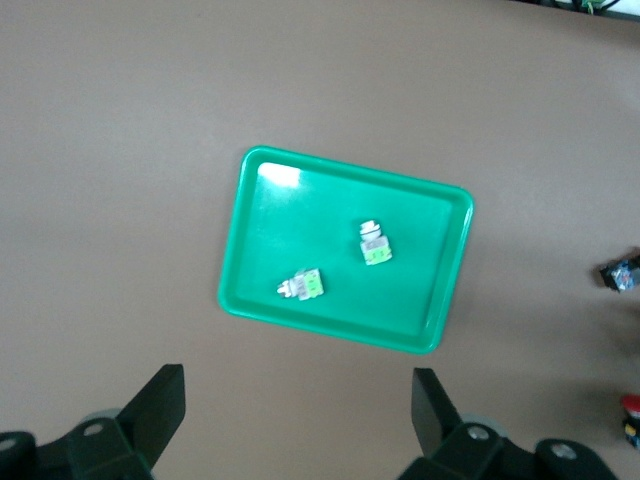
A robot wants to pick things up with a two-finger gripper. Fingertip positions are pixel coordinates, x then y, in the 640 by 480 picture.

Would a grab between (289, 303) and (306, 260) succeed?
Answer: Yes

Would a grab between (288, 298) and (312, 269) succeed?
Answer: No

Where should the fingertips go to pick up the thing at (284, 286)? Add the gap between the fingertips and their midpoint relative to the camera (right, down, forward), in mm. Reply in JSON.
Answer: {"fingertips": [[295, 266], [305, 301]], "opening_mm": 57, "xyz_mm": [-35, 60, 589]}

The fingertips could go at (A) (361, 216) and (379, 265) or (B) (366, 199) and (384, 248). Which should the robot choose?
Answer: A

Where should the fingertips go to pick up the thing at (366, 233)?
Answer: [[353, 245], [391, 235]]

